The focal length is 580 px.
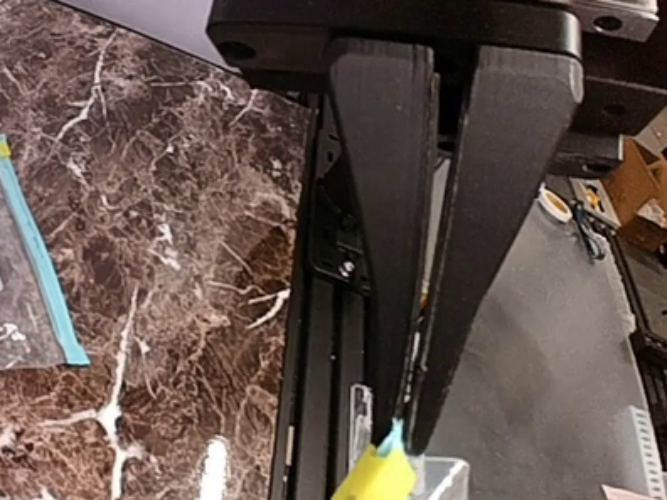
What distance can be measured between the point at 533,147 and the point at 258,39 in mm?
55

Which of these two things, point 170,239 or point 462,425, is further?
point 462,425

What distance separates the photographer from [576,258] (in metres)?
0.769

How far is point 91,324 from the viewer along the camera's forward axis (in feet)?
1.175

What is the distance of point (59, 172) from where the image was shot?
0.416 m

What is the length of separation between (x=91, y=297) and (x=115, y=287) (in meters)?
0.020

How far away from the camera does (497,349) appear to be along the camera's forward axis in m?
0.557

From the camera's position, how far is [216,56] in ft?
2.175

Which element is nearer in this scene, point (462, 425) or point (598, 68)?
point (598, 68)

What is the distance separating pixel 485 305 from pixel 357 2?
0.522 m

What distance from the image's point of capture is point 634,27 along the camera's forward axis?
10.1cm

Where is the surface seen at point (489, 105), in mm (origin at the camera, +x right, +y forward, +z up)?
(27, 95, 25)

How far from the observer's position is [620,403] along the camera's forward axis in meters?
0.617

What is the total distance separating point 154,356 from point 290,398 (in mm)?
103

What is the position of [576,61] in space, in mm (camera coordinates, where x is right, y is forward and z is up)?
(44, 93, 33)

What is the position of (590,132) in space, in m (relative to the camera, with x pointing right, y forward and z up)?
(0.065, 0.135, 0.029)

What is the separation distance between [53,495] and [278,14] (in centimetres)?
29.6

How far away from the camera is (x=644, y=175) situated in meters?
2.909

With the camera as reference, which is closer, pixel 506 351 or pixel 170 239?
pixel 170 239

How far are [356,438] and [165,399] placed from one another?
0.143 meters

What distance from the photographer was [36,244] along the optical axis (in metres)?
0.363

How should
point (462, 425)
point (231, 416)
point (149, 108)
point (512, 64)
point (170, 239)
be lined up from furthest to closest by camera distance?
point (149, 108)
point (462, 425)
point (170, 239)
point (231, 416)
point (512, 64)

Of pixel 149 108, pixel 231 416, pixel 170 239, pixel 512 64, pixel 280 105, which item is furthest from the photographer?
pixel 280 105
